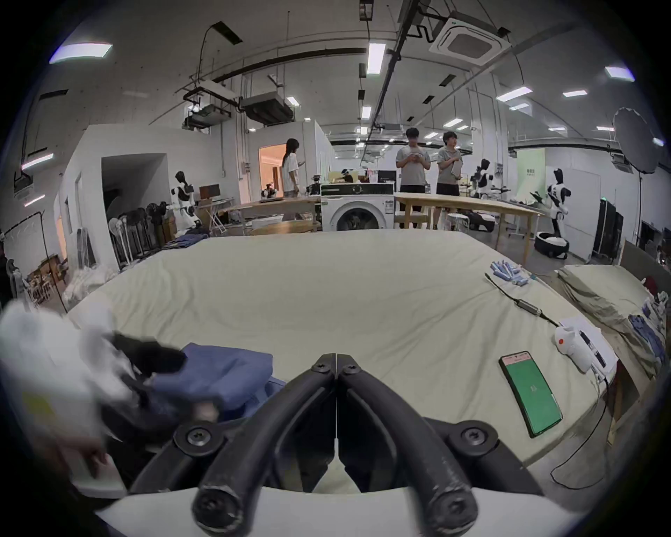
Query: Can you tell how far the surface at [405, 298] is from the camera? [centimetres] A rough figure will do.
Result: 46 cm
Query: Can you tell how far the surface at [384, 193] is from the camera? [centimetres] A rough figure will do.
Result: 146 cm
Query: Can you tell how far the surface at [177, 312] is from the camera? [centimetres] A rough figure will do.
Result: 42 cm
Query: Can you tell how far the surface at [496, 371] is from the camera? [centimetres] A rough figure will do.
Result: 23 cm
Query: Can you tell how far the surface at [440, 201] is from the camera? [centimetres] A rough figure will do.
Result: 141 cm
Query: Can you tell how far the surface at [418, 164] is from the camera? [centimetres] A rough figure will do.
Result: 244 cm
